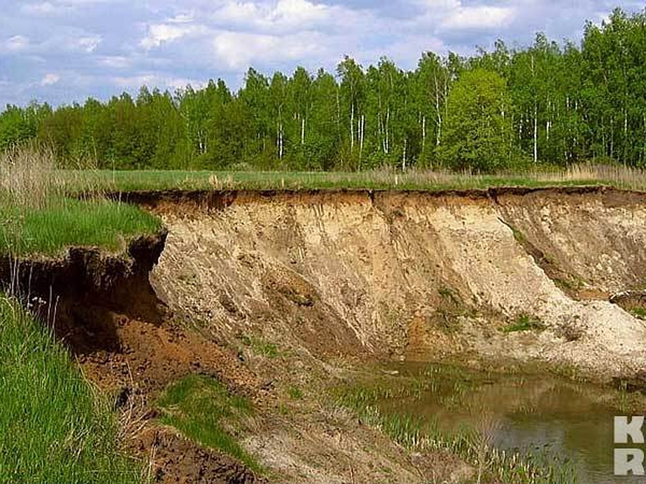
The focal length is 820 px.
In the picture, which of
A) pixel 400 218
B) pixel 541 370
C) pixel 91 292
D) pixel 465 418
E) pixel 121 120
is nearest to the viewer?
pixel 91 292

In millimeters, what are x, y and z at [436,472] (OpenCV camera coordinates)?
(1701, 3455, 12328)

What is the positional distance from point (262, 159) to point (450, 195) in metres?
31.1

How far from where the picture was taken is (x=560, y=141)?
1925 inches

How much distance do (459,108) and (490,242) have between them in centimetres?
2072

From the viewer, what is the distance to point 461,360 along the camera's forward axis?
909 inches

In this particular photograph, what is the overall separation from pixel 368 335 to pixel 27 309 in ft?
51.2

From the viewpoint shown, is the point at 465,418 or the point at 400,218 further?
the point at 400,218

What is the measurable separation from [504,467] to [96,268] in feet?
23.2

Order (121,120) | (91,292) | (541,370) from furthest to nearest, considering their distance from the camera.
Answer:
(121,120) > (541,370) > (91,292)

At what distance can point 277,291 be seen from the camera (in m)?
23.3

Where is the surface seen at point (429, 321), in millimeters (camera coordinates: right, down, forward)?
(3184, 2382, 24578)

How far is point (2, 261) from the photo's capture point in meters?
9.70

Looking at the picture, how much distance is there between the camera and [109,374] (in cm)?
1052

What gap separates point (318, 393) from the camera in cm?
1691

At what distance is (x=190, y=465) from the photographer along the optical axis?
892 centimetres

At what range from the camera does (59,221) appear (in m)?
11.4

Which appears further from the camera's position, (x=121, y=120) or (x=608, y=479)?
(x=121, y=120)

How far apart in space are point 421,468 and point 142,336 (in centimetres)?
464

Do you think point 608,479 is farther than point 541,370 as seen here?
No

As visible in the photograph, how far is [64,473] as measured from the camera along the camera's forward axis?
6.45 metres

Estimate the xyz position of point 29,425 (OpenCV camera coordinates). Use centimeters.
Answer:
(-246, 154, 692)

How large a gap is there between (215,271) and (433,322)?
6.71 metres
